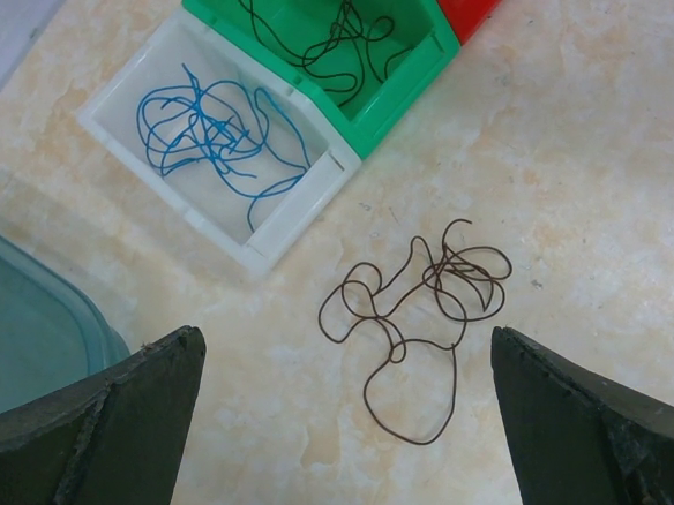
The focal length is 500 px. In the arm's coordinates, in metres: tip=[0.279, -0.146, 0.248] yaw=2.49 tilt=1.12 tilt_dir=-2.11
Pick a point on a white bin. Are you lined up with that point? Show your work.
White bin: at (292, 225)
Spot straight below the gripper: (418, 375)
Error right in the image: about -0.086 m
Error up in the image: about 0.110 m
Image right, in the arm's axes = (cos(yaw), sin(yaw)) = (cos(2.49), sin(2.49)) = (-0.795, 0.606)
Image up, in the arm's axes = (-sin(yaw), cos(yaw)) = (-0.606, -0.795)
Move = error right * image right + error up * image up = -0.086 * (-0.795, 0.606) + 0.110 * (-0.606, -0.795) = (0.002, -0.140) m
New position = tip + move = (0.279, -0.146) + (0.002, -0.140) = (0.281, -0.286) m
Length of the move = sqrt(0.002^2 + (-0.140)^2) = 0.140 m
Lined up (within 0.02 m)? 0.140 >= 0.02, so no
